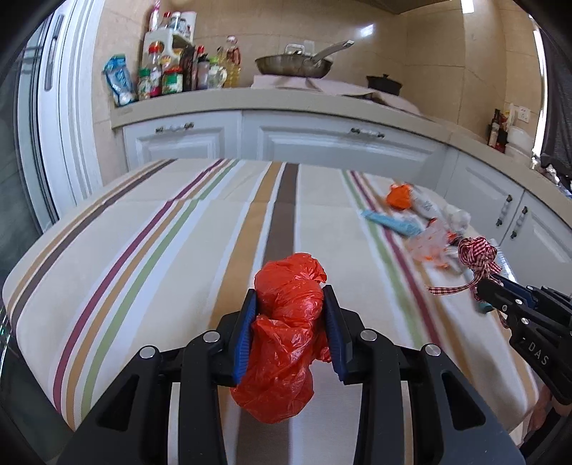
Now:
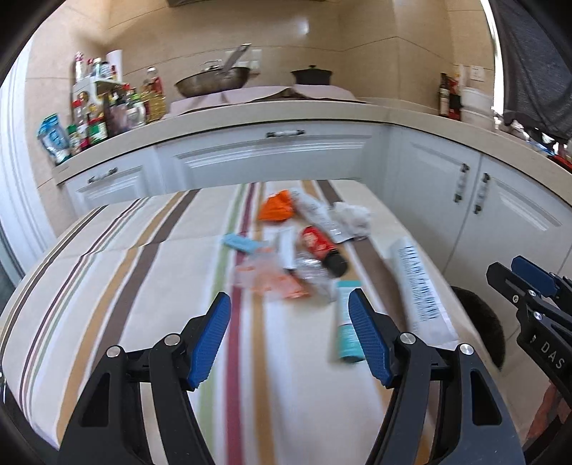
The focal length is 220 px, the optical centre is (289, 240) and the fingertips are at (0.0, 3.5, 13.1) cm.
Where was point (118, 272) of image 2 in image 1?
[247, 222]
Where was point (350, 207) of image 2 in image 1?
[457, 210]
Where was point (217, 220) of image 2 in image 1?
[342, 195]
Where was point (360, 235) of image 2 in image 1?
[461, 234]
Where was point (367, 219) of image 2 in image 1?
[467, 222]
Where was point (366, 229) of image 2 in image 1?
[464, 230]
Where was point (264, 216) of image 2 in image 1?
[391, 201]
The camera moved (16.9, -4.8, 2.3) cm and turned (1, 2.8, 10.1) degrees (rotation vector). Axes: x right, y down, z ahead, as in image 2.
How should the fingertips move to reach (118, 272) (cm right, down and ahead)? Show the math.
In image 1: (247, 222)
Lens distortion: too large to triangulate
Depth ≈ 23.0 cm
Right of the camera ≈ -23.2 cm
Down from the camera ≈ 4.3 cm
From the fingertips = (right, down, depth) - fingertips = (-23.2, 4.3, 23.0) - (0.0, 3.5, 13.1) = (-23.2, 0.8, 9.9) cm
Between the fingers? no
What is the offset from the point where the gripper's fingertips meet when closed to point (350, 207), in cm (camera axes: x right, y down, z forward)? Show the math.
In image 1: (457, 210)
Lens distortion: too large to triangulate
Depth ≈ 26.3 cm
Right of the camera ≈ 7.6 cm
Down from the camera ≈ -4.0 cm
From the fingertips = (right, down, depth) - fingertips = (7.6, -4.0, 26.3) - (0.0, 3.5, 13.1) = (7.6, -7.5, 13.2) cm
Between the fingers? no
